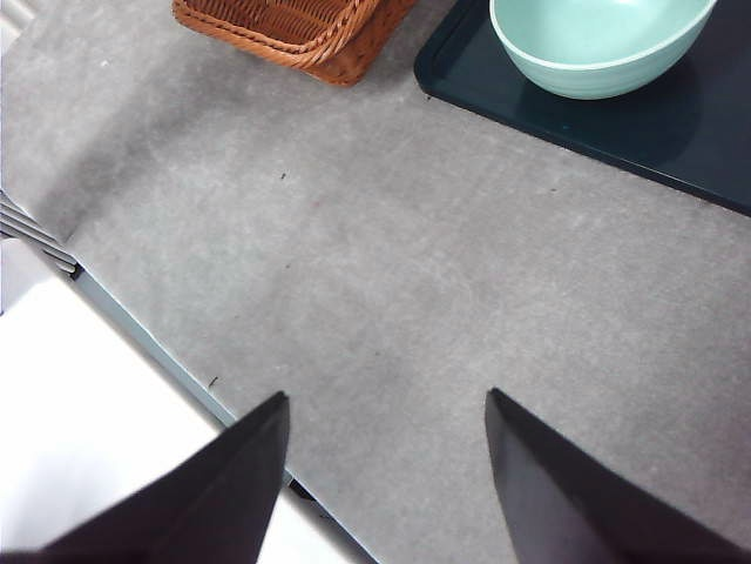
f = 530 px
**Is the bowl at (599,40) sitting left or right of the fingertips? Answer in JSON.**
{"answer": "right"}

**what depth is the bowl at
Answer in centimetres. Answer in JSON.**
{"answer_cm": 33.9}

